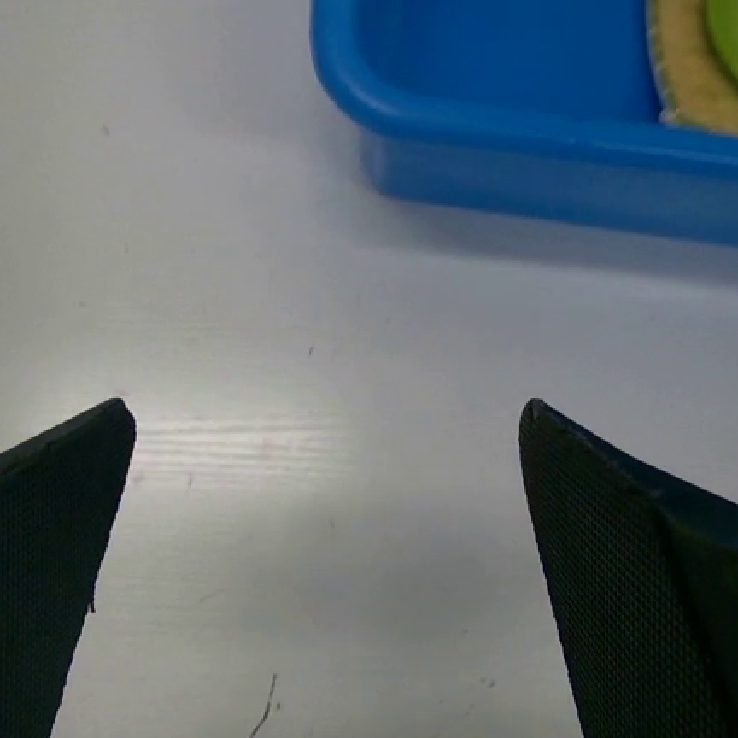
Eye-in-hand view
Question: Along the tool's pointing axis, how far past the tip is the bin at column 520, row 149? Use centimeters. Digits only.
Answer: 16.3

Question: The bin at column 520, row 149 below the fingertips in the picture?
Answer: no

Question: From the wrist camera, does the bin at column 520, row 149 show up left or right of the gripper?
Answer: right

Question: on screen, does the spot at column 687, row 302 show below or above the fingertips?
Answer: above

